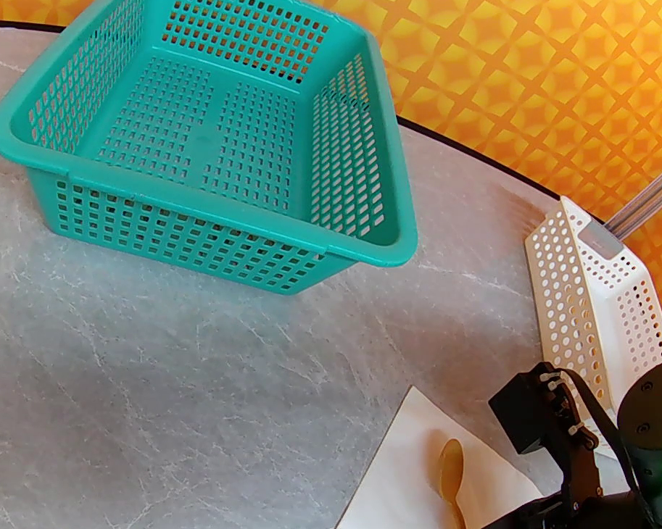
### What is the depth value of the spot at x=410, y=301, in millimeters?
It's 422 mm away.

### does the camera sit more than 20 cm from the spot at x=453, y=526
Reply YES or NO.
YES

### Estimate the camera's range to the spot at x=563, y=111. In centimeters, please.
Roughly 63.5 cm.

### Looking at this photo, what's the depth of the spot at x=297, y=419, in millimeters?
Its depth is about 307 mm.

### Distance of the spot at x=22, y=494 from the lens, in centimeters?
I'd estimate 19.7 cm.

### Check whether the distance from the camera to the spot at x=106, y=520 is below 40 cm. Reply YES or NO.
YES

